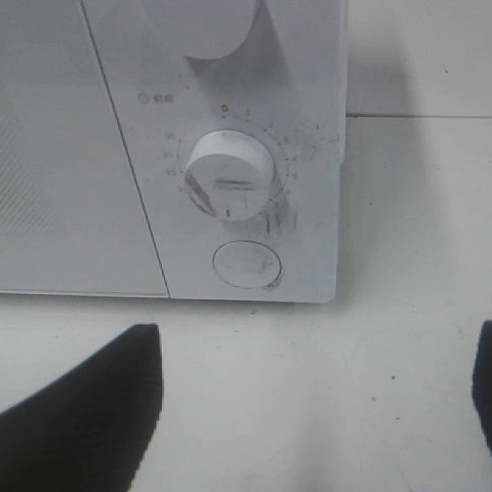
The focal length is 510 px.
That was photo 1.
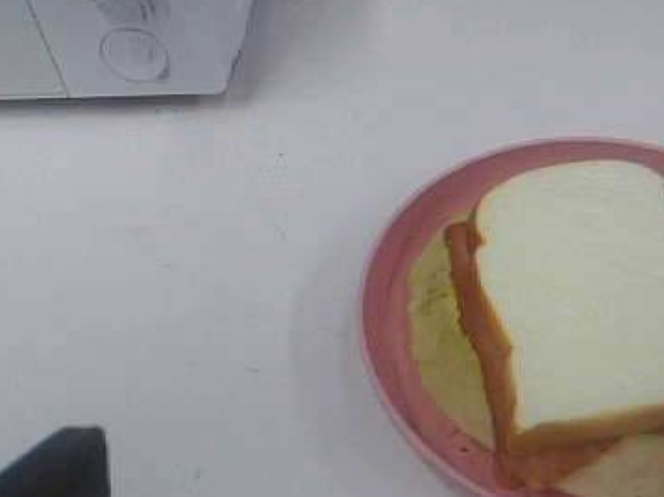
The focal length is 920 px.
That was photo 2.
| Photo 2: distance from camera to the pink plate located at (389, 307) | 0.42 meters |
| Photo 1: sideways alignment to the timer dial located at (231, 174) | left: 0.03 meters |
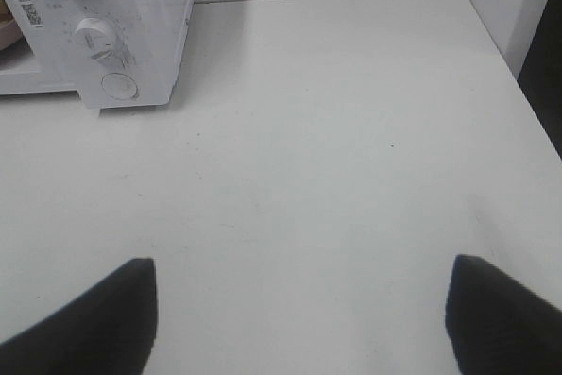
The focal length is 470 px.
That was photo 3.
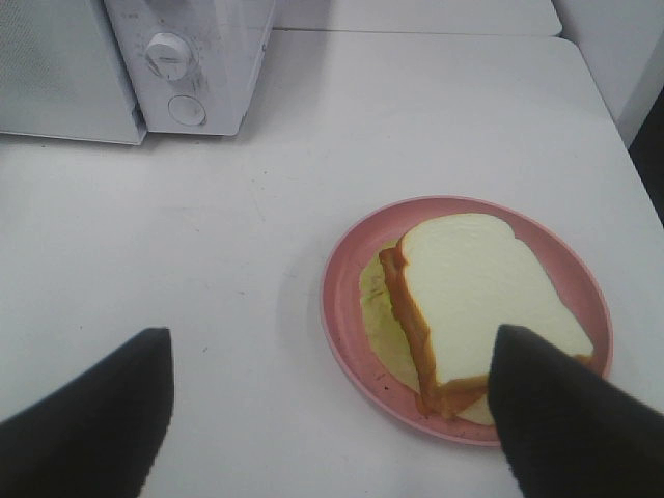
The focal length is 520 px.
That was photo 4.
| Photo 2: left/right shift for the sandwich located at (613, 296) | right: 0.10 meters |
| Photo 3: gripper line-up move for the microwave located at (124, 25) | left: 0.16 meters, up: 0.04 meters |
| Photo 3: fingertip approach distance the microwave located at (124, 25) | 0.37 meters |
